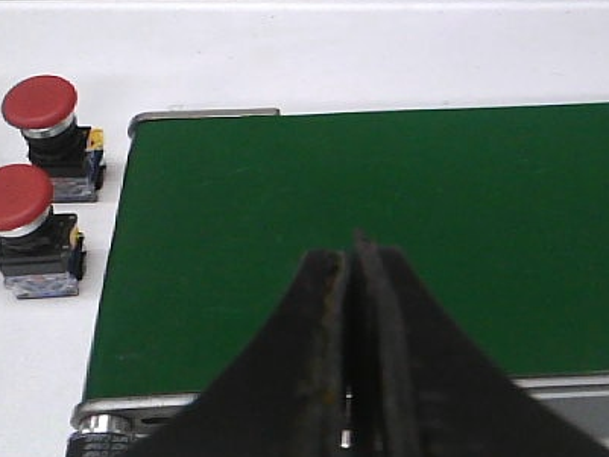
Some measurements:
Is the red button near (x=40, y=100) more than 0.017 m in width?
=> Yes
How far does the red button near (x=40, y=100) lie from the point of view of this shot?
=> The red button near (x=40, y=100) sits about 0.396 m away.
